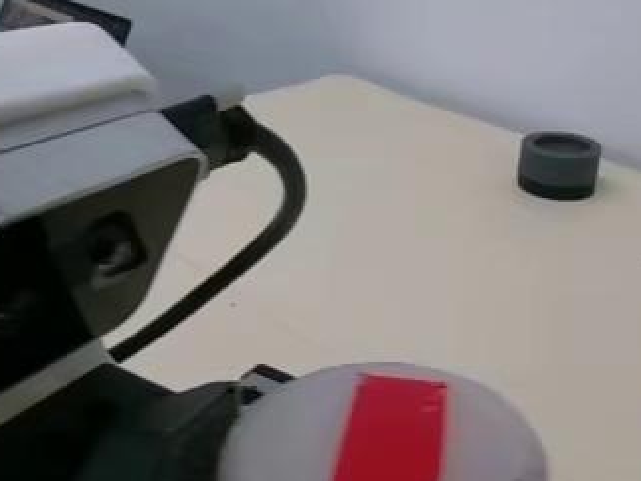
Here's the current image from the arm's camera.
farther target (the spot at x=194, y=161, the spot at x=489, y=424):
The spot at x=194, y=161.
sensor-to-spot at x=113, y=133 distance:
10.9 cm.
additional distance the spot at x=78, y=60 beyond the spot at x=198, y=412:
2.5 cm.
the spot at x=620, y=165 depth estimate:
64.3 cm.
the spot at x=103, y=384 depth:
14.4 cm.
